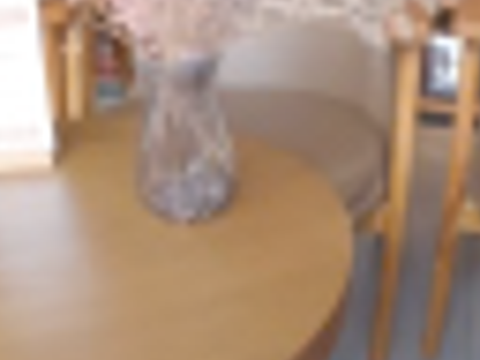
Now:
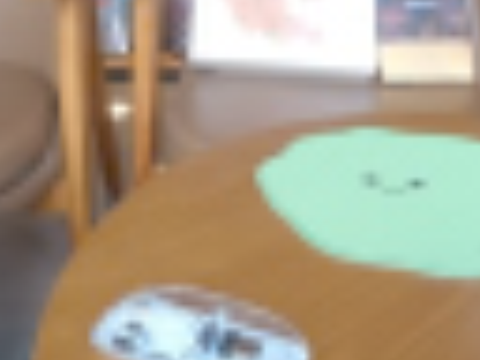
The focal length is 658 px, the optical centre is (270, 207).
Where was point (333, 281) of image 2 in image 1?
out of view
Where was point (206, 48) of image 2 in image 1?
out of view
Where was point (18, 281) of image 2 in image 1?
hidden
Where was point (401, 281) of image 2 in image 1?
out of view
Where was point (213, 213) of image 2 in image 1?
out of view
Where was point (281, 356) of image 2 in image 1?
out of view
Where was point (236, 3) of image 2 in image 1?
out of view
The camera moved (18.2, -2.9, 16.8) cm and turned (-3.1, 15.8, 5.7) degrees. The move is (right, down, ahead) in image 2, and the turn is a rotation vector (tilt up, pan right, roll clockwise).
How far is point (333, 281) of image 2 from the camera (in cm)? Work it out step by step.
Same point in image 1: out of view, so can't triangulate
Depth ~ 40.7 cm
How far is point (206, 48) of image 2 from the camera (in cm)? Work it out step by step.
Same point in image 1: out of view, so can't triangulate
Depth ~ 99.2 cm
